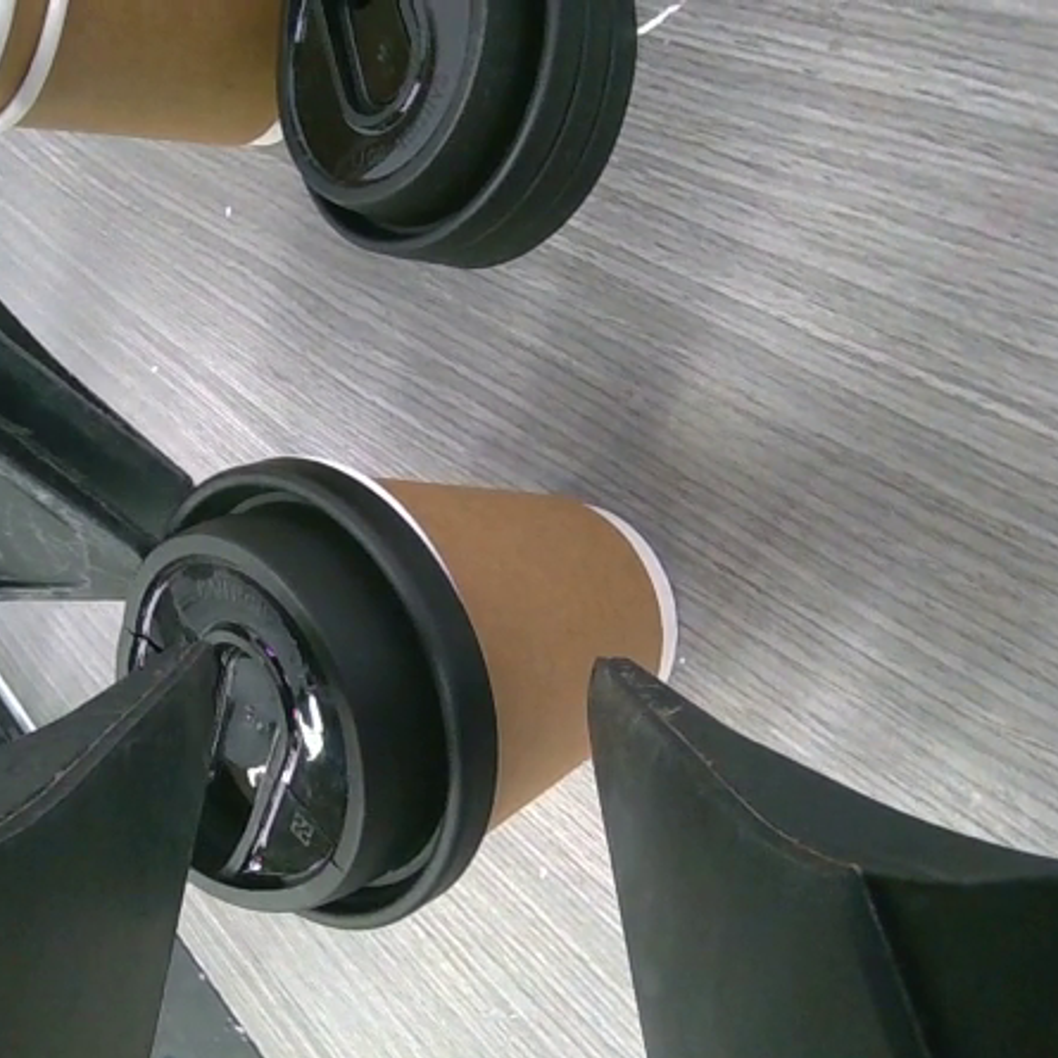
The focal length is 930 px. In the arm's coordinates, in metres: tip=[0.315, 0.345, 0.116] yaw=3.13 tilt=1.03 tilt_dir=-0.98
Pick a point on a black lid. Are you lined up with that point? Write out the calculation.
Black lid: at (450, 124)
Spot straight below the gripper: (397, 681)
Error right in the picture ≈ -0.035 m (measured in the arm's xy plane; from this camera angle, the point appears right of the landing spot)
Error up in the picture ≈ 0.110 m
Picture right, in the arm's axes = (cos(yaw), sin(yaw)) = (cos(3.13), sin(3.13)) = (-1.000, 0.012)
Picture up, in the arm's axes = (-sin(yaw), cos(yaw)) = (-0.012, -1.000)
Move = error right × picture right + error up × picture up = -0.035 × (-1.000, 0.012) + 0.110 × (-0.012, -1.000) = (0.034, -0.110) m
New position = tip + move = (0.315, 0.345) + (0.034, -0.110) = (0.349, 0.235) m
Length of the move = √(0.034² + (-0.110)²) = 0.115 m
Lined up (within 0.02 m)? 0.115 ≥ 0.02, so no
